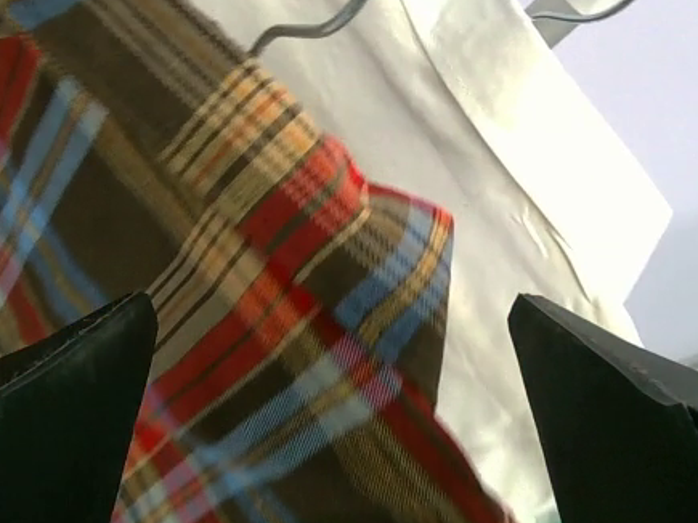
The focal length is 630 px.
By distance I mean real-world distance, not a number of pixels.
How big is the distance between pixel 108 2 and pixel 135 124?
0.094ft

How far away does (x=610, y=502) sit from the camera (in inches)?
4.01

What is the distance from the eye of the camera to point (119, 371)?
12.8cm

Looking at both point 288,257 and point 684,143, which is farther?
point 684,143

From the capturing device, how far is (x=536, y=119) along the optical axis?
0.236m

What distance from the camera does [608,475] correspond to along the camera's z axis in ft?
0.336

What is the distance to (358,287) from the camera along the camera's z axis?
153 mm

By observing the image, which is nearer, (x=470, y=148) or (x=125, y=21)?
(x=125, y=21)

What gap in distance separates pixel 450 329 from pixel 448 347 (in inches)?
0.40

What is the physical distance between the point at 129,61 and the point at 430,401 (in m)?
0.113

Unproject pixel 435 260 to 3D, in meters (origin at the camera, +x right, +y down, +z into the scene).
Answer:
(0.022, 0.000, 0.160)

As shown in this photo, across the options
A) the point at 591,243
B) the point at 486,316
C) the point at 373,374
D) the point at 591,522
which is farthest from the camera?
the point at 486,316

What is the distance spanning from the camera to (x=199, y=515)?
0.740 feet

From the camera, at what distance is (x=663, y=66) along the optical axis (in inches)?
19.23

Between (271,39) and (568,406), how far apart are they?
205 millimetres

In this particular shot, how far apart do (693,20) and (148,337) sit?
472 mm

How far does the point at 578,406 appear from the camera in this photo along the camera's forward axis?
114mm

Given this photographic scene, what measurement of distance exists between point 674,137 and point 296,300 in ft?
1.660

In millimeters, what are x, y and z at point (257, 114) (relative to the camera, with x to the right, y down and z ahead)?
(-21, -33, 140)

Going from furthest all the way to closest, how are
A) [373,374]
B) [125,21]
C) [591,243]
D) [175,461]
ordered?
[591,243], [175,461], [373,374], [125,21]

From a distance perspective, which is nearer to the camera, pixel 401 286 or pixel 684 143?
pixel 401 286

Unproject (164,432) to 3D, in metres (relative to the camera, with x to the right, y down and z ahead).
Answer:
(-0.063, 0.058, 0.214)

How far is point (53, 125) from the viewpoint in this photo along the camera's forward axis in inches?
7.42
